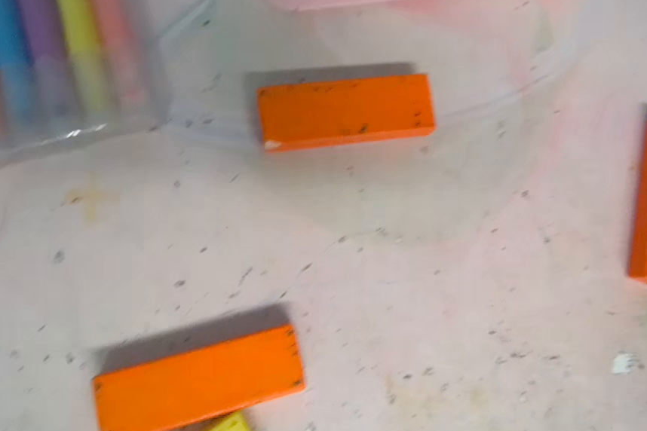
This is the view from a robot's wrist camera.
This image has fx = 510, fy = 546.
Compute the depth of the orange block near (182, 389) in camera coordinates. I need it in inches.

Somewhere near 8.8 in.

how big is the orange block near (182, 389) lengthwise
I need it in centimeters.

I make the orange block near (182, 389) about 8.8 cm.

